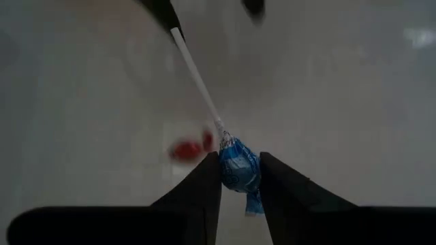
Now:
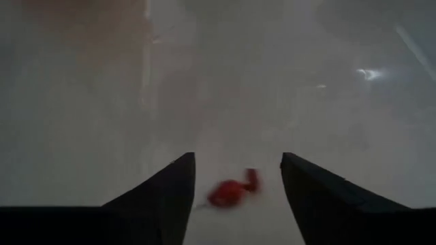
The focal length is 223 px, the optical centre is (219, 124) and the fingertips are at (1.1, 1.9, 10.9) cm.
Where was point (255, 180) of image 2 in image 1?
[210, 143]
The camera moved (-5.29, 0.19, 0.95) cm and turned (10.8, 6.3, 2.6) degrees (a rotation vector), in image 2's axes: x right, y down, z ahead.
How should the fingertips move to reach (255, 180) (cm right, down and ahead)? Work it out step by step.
Match in image 1: (210, 143)
Lens distortion: small
With the camera's turn undone = (210, 143) rotated by (-10.8, -6.3, -2.6) degrees = (186, 188)
Shift in x = 186 - 255 = -69 px
Pixels from centre = 186 - 219 = -33 px
Depth = (focal length · move right - pixels from centre · move ahead) / shift = (223 · (-5.29) - (-33) · 0.95) / (-69) = (-1179.67 - (-31.35)) / (-69) = -1148.32 / (-69) = 16.6 cm
Right of the camera = (x - centre x) · depth / focal length = (255 - 219) · 16.6 / 223 = 2.7 cm
Down from the camera = (y - centre y) · depth / focal length = (180 - 124) · 16.6 / 223 = 4.2 cm
From the fingertips = (right, down, depth) - fingertips = (2.7, 4.2, 16.6) - (1.1, 1.9, 10.9) = (1.6, 2.3, 5.7) cm
Would closing now pinch that exact spot? no
